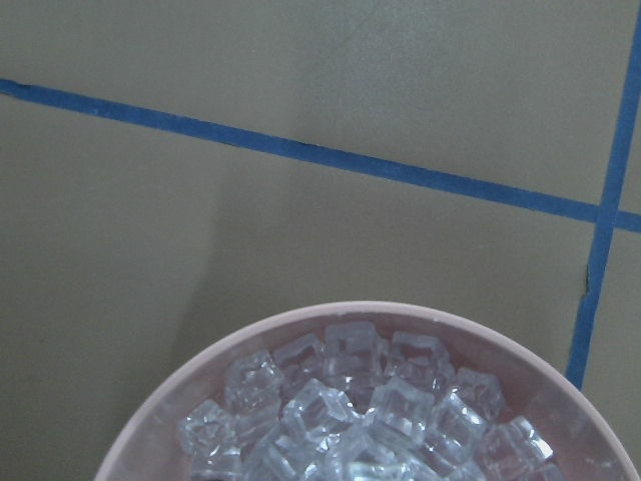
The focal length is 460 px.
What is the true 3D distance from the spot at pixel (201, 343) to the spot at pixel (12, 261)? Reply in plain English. About 116 mm.
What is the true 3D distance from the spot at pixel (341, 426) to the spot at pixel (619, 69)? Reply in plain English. About 243 mm.
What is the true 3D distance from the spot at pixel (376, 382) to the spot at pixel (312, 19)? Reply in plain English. About 197 mm.
